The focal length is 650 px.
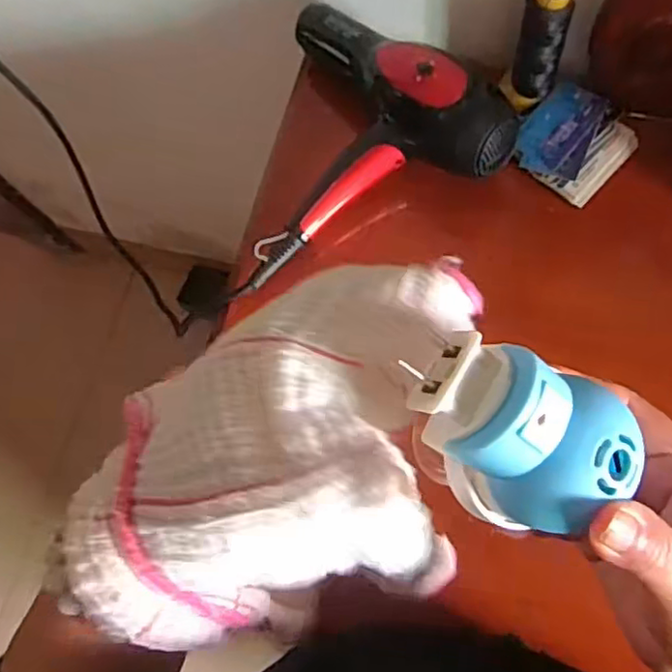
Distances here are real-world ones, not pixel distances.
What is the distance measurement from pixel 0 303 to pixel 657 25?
1678 mm

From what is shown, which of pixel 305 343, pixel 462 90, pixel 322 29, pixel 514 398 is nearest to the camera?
pixel 514 398

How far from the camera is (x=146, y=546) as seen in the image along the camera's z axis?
216 millimetres

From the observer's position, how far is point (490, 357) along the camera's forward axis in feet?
0.63

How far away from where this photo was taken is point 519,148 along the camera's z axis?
0.59m

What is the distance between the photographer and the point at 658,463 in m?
0.22

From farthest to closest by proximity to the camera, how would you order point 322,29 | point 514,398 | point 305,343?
point 322,29
point 305,343
point 514,398

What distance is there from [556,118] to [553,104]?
16 millimetres

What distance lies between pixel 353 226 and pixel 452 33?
0.699 ft

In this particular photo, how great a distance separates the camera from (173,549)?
21.1 centimetres

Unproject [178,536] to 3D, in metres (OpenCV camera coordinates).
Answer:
(-0.049, 0.064, 0.209)

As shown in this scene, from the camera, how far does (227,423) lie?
211mm

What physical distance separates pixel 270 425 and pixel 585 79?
537mm

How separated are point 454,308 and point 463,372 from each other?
0.04 m

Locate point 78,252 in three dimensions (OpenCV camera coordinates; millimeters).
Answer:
(-599, -189, 1674)

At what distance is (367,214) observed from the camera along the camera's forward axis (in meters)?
0.62

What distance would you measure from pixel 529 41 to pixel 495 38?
7.3 cm

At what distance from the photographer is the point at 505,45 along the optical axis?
2.065ft

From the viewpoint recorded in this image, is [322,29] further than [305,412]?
Yes

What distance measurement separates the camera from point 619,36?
0.55m

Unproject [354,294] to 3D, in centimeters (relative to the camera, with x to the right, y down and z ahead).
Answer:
(0.7, -1.3, 21.8)

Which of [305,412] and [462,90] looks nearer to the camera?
[305,412]
